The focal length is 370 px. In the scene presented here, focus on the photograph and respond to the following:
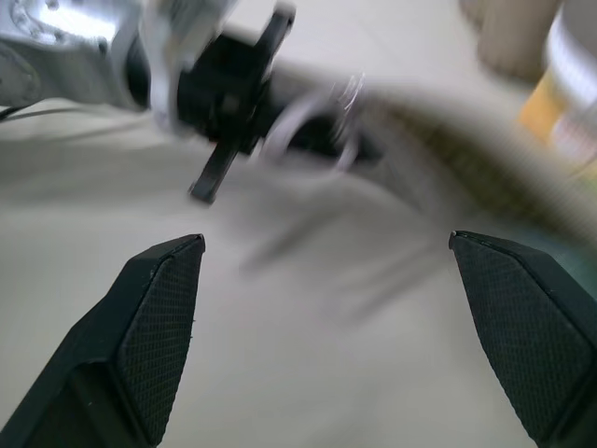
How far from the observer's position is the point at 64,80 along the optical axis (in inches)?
8.14

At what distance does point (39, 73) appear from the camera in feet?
0.67

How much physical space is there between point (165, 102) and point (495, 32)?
16.21 inches

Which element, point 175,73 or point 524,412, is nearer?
point 524,412

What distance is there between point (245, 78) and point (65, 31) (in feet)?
0.31

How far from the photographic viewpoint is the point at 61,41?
0.19 meters

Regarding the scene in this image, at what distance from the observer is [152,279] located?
6.9 centimetres

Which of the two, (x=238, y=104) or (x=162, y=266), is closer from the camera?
(x=162, y=266)

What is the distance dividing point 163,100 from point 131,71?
36 mm

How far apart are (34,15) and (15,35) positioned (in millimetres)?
15

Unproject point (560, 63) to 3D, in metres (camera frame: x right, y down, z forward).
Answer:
(0.230, -0.138, 0.316)

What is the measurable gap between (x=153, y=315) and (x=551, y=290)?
72 mm

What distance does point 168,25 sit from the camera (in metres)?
0.16

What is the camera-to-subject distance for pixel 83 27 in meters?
0.18

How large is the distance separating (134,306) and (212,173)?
13.8 centimetres

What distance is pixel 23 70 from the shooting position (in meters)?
0.20

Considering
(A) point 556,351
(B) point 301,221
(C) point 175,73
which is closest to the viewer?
(A) point 556,351

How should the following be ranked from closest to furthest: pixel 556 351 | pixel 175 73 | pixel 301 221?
pixel 556 351, pixel 175 73, pixel 301 221

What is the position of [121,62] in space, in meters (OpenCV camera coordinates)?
(-0.092, -0.086, 0.194)

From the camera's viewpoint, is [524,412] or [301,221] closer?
[524,412]

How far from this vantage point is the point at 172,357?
0.249 feet

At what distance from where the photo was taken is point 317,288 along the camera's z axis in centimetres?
21.9

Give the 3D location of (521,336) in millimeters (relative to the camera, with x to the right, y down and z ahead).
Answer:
(44, 22, 71)
